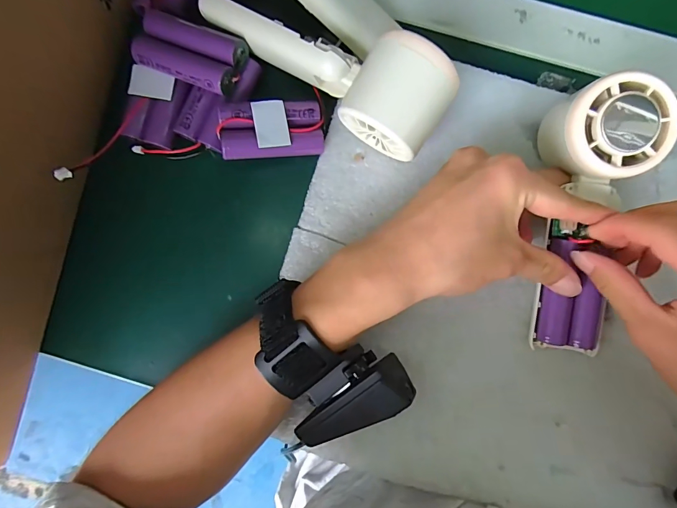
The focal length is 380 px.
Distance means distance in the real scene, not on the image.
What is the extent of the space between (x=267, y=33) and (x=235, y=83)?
37mm

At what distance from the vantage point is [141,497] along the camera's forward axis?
0.699 ft

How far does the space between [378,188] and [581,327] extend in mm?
155

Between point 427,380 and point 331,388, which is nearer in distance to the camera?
point 331,388

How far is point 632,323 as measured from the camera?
19.6 cm

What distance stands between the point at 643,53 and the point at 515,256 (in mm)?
192

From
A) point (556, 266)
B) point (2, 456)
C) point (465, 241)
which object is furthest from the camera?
point (2, 456)

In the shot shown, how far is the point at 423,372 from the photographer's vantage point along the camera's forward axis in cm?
24.8

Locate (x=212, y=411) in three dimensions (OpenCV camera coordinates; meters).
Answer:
(-0.068, 0.085, 0.215)

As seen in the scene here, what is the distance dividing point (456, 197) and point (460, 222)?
0.047 feet

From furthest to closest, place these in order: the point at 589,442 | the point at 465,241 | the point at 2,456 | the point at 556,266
the point at 2,456 → the point at 589,442 → the point at 556,266 → the point at 465,241

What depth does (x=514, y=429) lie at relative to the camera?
0.243m

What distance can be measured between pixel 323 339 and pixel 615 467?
0.209 meters

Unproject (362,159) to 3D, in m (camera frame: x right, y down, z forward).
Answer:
(0.017, -0.064, 0.258)

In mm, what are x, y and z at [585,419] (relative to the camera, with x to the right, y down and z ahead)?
(160, 106, 240)

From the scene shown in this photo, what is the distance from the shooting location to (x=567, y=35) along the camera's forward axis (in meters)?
0.259

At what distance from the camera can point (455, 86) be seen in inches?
8.40

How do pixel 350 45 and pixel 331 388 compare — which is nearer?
pixel 331 388

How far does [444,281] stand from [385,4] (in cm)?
21.0

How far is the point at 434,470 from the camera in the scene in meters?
0.248

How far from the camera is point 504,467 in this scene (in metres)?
0.242

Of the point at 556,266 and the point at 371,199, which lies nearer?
the point at 556,266

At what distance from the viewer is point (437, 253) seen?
0.187 metres
